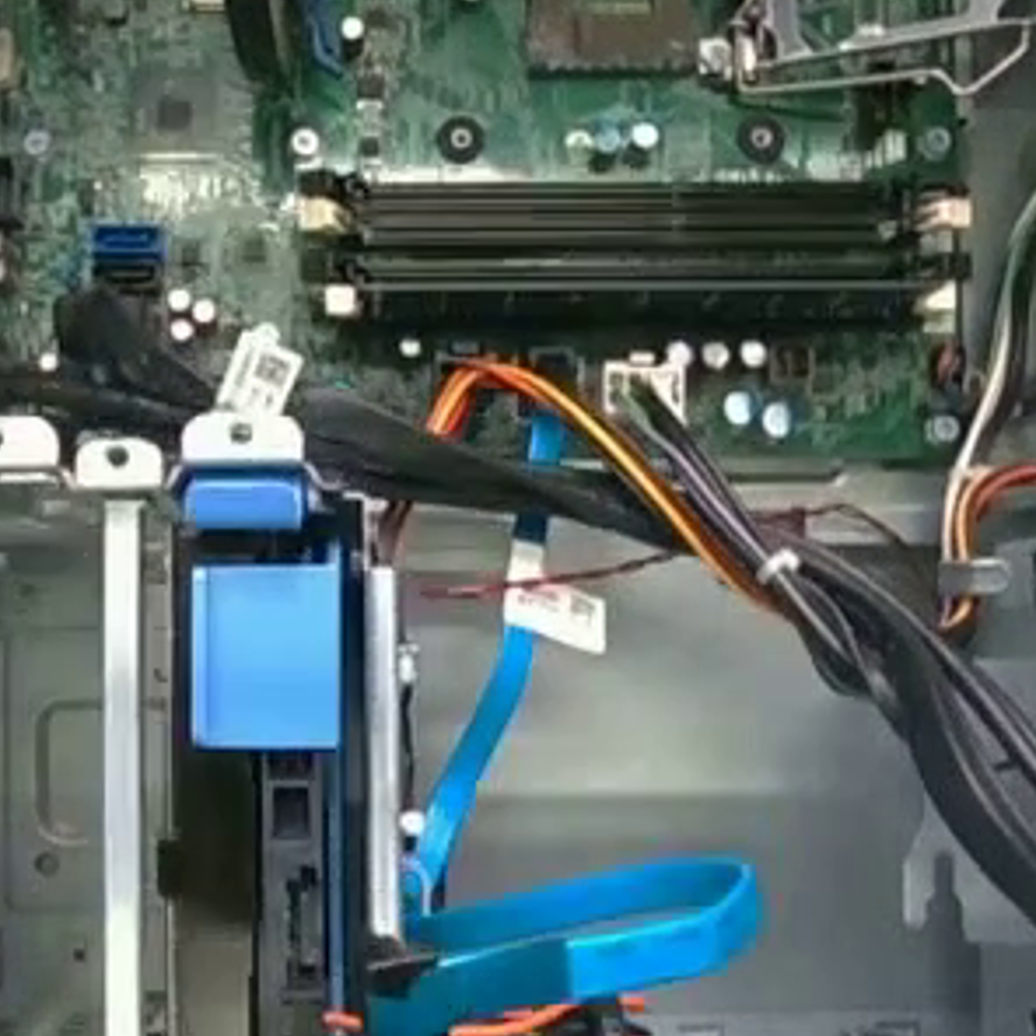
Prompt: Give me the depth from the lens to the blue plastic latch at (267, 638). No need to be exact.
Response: 8 inches

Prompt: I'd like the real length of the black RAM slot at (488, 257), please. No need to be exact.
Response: 6 inches

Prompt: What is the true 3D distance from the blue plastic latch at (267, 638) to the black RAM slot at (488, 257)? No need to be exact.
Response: 7 inches

